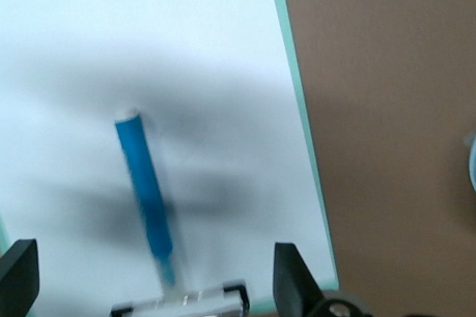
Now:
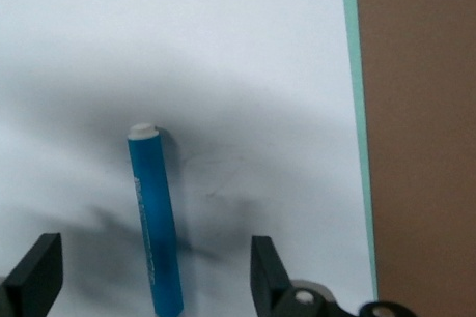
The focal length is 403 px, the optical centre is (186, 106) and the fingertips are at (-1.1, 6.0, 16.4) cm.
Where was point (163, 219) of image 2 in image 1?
[149, 184]
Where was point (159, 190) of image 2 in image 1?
[143, 160]
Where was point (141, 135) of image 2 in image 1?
[124, 117]
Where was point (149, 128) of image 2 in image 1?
[130, 111]
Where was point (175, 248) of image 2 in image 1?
[162, 205]
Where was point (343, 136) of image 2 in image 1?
[286, 102]
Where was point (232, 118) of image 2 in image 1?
[198, 96]
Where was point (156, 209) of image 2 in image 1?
[142, 176]
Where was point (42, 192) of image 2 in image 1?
[53, 164]
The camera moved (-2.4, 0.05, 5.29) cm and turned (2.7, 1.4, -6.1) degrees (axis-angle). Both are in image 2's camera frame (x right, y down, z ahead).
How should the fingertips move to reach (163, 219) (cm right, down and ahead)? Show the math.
Same point in image 1: (149, 184)
Lens distortion: small
Without the rotation = (149, 184) rotated by (-2.7, -1.4, 6.1) degrees = (129, 199)
Shift in x = 129 - 163 = -34 px
Pixels from centre = 129 - 186 = -57 px
Depth = (focal length * move right - pixels from centre * move ahead) / shift = (403 * (-2.4) - (-57) * 5.29) / (-34) = (-967.2 - (-301.53)) / (-34) = -665.67 / (-34) = 19.6 cm
Right of the camera = (x - centre x) * depth / focal length = (163 - 186) * 19.6 / 403 = -1.1 cm
Down from the camera = (y - centre y) * depth / focal length = (219 - 106) * 19.6 / 403 = 5.5 cm
Offset = (right, down, depth) - fingertips = (-1.1, 5.5, 19.6) - (-1.1, 6.0, 16.4) = (0.0, -0.5, 3.2) cm
Between the fingers? no
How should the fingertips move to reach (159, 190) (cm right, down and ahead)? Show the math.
Same point in image 1: (143, 160)
Lens distortion: small
Without the rotation = (143, 160) rotated by (-2.7, -1.4, 6.1) degrees = (126, 174)
Shift in x = 126 - 159 = -33 px
Pixels from centre = 126 - 186 = -60 px
Depth = (focal length * move right - pixels from centre * move ahead) / shift = (403 * (-2.4) - (-60) * 5.29) / (-33) = (-967.2 - (-317.4)) / (-33) = -649.8 / (-33) = 19.7 cm
Right of the camera = (x - centre x) * depth / focal length = (159 - 186) * 19.7 / 403 = -1.3 cm
Down from the camera = (y - centre y) * depth / focal length = (190 - 106) * 19.7 / 403 = 4.1 cm
Offset = (right, down, depth) - fingertips = (-1.3, 4.1, 19.7) - (-1.1, 6.0, 16.4) = (-0.2, -1.9, 3.3) cm
Between the fingers? no
